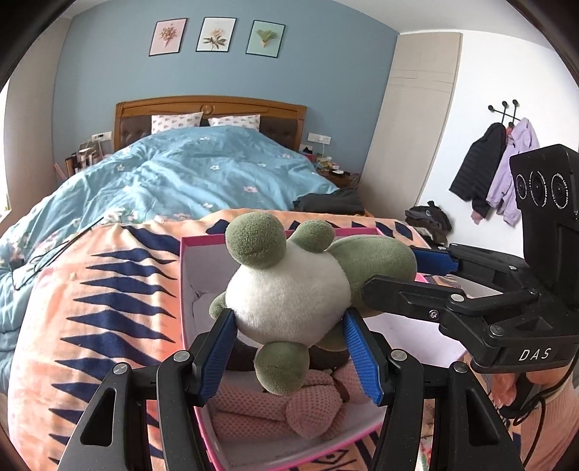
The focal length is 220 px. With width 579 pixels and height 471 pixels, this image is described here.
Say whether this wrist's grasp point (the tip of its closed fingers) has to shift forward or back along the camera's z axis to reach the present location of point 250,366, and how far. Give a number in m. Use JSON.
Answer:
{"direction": "forward", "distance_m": 0.081}

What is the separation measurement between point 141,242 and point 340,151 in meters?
2.23

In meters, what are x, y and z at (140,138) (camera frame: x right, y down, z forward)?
(-1.313, -1.019, 1.412)

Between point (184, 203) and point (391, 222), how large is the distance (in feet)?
2.24

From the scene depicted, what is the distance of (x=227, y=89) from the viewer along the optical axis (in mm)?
1495

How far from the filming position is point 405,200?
5.965 feet

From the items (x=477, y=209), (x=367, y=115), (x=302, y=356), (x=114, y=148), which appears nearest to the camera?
(x=302, y=356)

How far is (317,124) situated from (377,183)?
0.87m

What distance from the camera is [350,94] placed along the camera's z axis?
68.75 inches

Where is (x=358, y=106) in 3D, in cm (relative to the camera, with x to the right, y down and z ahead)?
(69.2, -153.8, 184.7)

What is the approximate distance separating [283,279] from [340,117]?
2332 millimetres

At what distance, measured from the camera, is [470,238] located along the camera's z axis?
1.24 meters

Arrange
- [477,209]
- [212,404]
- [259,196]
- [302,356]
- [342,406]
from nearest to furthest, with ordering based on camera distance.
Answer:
1. [302,356]
2. [212,404]
3. [342,406]
4. [259,196]
5. [477,209]

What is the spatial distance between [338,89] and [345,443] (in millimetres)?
2401

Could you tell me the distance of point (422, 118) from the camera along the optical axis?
1.45 meters

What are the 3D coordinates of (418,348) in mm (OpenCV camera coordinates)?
(184, 134, 266)

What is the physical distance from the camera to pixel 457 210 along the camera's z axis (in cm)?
132.6

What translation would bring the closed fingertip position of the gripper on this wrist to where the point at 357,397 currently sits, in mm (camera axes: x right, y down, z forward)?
(70, 113, 61)

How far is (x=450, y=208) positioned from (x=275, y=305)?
183.9 cm

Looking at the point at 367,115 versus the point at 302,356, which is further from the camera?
the point at 367,115

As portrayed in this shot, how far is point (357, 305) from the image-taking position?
0.383ft

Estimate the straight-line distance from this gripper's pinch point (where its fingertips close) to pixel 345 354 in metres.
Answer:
0.12

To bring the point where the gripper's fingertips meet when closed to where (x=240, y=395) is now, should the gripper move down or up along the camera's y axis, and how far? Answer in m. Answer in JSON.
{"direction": "down", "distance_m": 0.100}

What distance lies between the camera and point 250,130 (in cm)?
150.8

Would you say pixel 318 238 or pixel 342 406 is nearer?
pixel 318 238

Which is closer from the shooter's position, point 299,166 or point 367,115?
point 299,166

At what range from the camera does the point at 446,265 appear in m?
0.14
